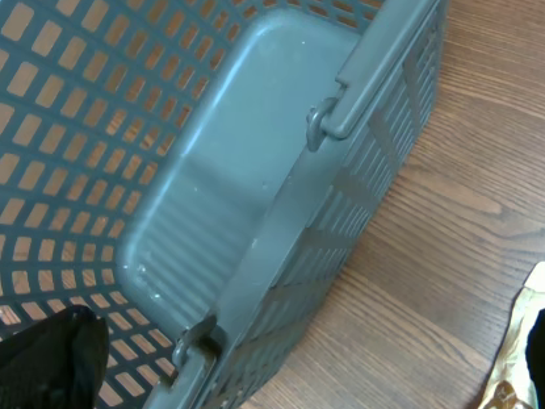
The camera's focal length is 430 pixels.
- Estimate the camera's range to the grey plastic basket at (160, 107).
- 0.439 meters
- sideways offset the grey plastic basket vs gripper
- 0.150 meters to the left
